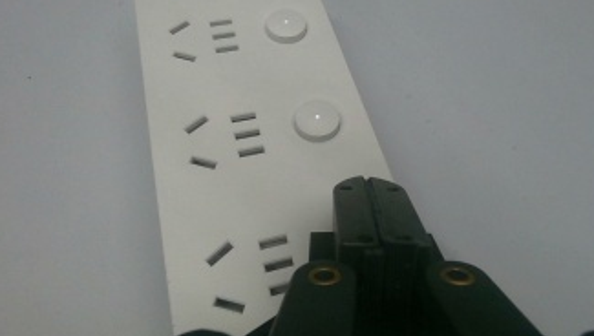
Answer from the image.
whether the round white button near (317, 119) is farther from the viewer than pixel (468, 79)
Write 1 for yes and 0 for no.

0

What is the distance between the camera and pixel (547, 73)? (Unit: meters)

~0.184 m

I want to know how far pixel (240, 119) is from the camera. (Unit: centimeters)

~12.9 cm

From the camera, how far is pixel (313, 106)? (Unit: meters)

~0.128 m

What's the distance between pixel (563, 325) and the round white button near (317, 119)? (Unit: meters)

~0.109 m

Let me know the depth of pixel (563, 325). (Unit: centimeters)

~12.7 cm

